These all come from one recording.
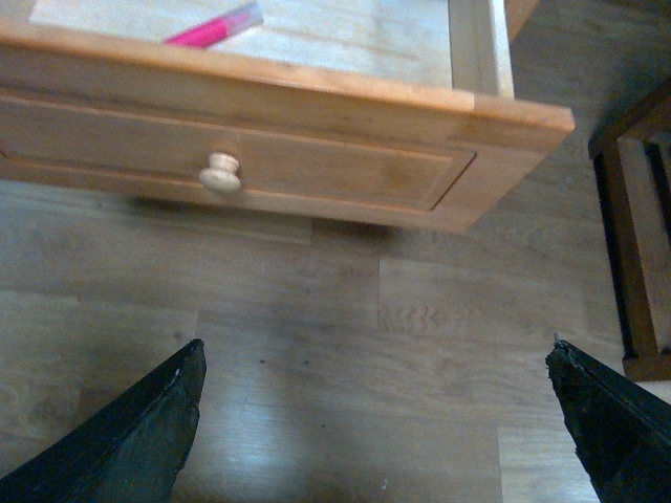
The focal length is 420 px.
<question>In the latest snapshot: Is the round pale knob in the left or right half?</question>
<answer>left</answer>
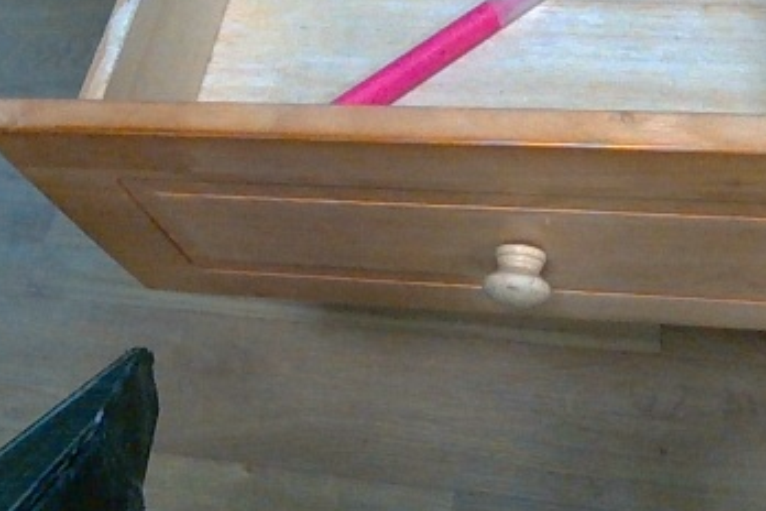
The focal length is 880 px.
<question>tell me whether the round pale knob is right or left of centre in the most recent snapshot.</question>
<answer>right</answer>
